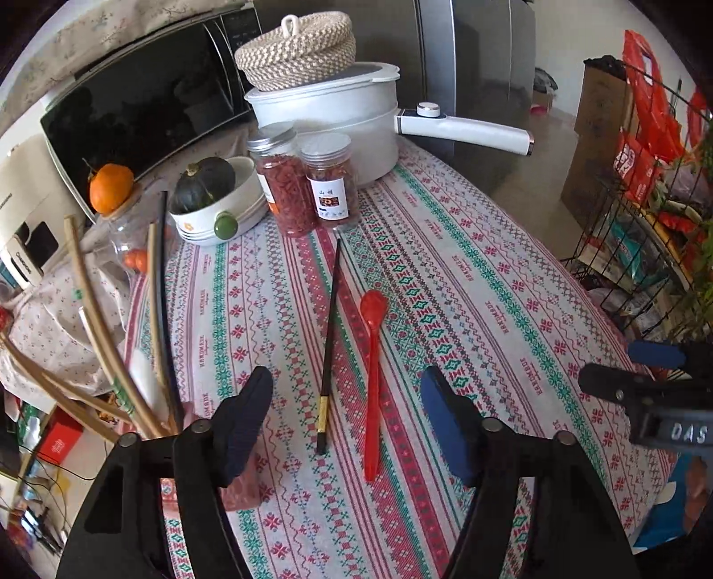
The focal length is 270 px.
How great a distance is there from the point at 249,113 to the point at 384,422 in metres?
0.63

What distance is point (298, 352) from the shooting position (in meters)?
0.27

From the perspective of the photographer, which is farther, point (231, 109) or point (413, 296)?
point (231, 109)

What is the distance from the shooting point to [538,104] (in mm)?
1502

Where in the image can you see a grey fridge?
(473,58)

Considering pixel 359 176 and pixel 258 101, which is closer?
pixel 258 101

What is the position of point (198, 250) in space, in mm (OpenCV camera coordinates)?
(-237, -79, 382)

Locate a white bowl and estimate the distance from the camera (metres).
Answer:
[202, 220], 0.319 metres

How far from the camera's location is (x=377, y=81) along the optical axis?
0.26 meters

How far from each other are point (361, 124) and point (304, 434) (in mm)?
366

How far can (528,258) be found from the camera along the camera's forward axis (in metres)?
0.29

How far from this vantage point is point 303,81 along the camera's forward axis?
0.26 meters

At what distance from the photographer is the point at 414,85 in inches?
16.51

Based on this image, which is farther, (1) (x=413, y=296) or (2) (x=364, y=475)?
(1) (x=413, y=296)

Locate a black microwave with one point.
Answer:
[143, 107]

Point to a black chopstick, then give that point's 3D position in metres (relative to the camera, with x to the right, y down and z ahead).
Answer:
[330,339], at (-0.018, 0.038, 0.267)

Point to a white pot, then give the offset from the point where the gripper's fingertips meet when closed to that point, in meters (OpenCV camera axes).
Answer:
(325, 116), offset (-0.028, -0.266, 0.156)

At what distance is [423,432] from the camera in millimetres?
203

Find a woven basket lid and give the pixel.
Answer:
[297,49]

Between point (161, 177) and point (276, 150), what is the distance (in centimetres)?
31.3

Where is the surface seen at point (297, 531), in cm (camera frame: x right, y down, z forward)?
(-4.2, 19.2, 16.4)

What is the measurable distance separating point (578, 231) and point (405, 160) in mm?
821

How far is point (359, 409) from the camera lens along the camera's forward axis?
22.4 centimetres
